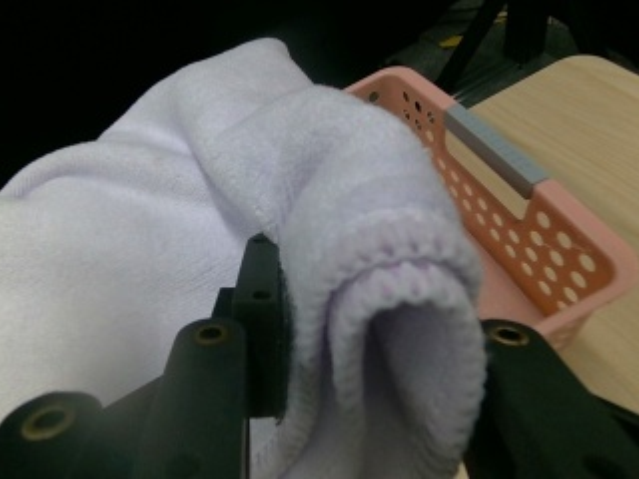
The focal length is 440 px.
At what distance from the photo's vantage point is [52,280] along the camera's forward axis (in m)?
0.125

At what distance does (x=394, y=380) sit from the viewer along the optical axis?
80mm

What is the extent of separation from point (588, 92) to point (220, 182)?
35.7 cm

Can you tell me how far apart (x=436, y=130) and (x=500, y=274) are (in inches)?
4.09

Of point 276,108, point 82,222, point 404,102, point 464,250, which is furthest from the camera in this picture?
point 404,102

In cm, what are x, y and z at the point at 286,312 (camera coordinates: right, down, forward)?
(-0.6, 1.4, 8.4)

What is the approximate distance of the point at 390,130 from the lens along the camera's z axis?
0.302 feet

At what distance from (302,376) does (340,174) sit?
3.9cm

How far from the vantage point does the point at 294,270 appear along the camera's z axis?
84 mm

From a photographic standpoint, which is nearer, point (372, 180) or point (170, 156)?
point (372, 180)

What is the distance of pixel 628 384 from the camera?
24.2 cm

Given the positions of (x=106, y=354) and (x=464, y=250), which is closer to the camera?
(x=464, y=250)

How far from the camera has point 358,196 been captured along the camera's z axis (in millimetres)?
77

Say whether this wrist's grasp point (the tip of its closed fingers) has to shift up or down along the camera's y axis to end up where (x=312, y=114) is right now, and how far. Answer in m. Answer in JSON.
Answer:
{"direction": "up", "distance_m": 0.036}

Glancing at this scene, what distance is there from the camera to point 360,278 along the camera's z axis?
68 millimetres

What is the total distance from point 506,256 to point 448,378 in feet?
0.773

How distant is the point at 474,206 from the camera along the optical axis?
0.961 feet

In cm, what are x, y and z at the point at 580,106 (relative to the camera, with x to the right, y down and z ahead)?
(20.8, -10.7, 35.8)

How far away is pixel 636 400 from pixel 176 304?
242mm

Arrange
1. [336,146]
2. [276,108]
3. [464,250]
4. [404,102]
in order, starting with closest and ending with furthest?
1. [464,250]
2. [336,146]
3. [276,108]
4. [404,102]

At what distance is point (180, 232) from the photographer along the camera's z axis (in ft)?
0.492

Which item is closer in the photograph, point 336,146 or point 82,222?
point 336,146

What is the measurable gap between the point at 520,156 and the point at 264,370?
21.8 cm

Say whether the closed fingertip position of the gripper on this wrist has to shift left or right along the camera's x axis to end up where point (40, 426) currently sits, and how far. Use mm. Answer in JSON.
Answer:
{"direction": "left", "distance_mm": 40}

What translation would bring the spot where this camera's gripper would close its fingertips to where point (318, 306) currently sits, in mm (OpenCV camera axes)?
(-3, 5, -40)

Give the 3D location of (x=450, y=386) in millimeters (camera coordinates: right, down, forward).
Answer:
(20, 23, 69)

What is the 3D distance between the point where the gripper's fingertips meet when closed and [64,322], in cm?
7.8
